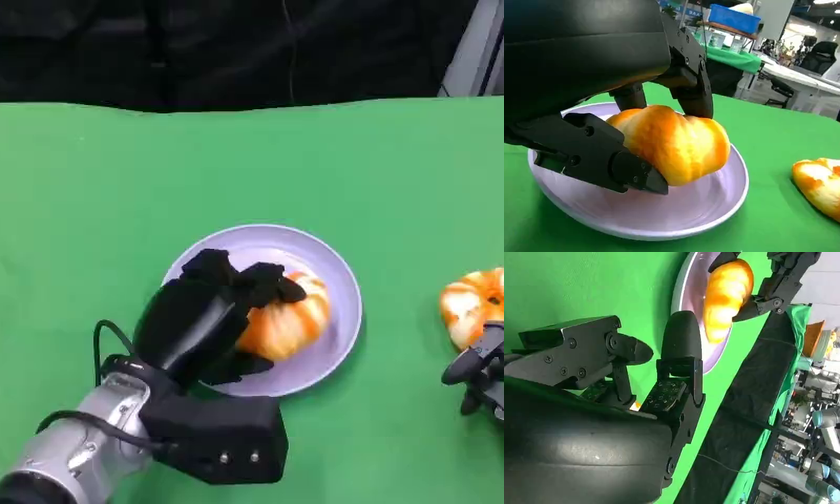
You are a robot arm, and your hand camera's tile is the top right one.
the plate located at 661,215 observed depth = 0.16 m.
pixel 637,185 observed depth = 0.11 m.
the bread located at 672,142 observed depth = 0.12 m.
pixel 661,163 observed depth = 0.12 m.
pixel 756,20 observed depth = 0.93 m.
